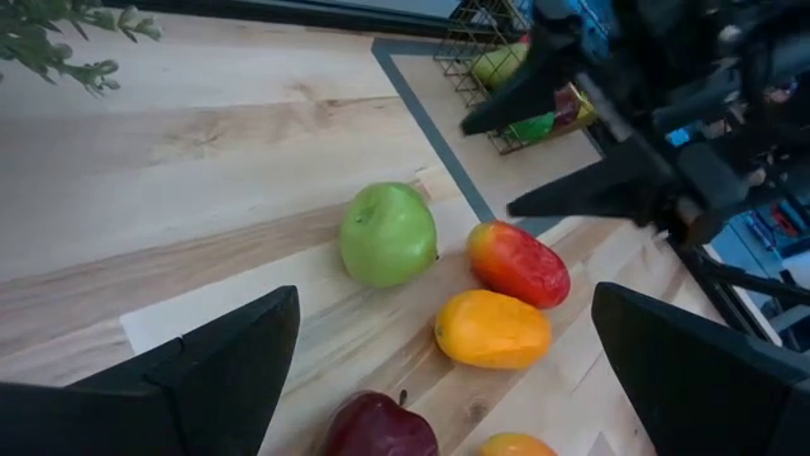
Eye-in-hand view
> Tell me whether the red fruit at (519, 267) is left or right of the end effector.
Right
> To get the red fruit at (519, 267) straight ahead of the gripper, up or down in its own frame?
Down
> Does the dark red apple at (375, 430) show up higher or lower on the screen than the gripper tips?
Lower
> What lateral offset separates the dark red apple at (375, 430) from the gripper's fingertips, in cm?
Left: 2.8 centimetres
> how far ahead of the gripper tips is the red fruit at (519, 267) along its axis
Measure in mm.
About 226 millimetres
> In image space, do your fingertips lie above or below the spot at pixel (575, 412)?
Above
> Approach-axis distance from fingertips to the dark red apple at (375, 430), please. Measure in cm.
About 6.6 centimetres
